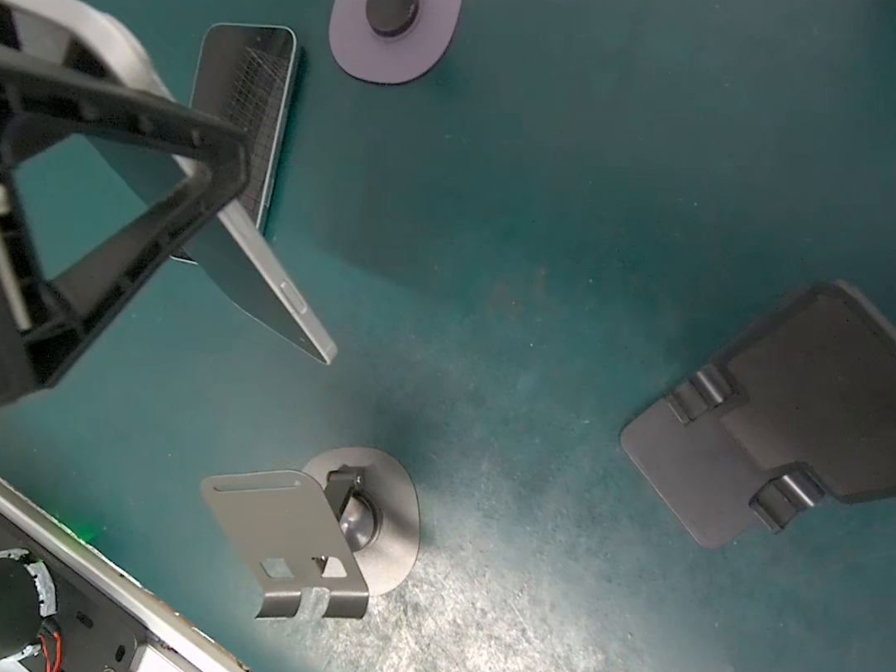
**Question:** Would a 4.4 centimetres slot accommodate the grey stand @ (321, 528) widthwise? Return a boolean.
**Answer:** False

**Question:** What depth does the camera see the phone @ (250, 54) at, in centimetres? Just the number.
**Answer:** 36.1

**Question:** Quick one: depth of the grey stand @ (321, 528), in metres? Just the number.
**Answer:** 0.247

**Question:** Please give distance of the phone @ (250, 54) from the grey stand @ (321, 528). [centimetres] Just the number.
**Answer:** 29.6

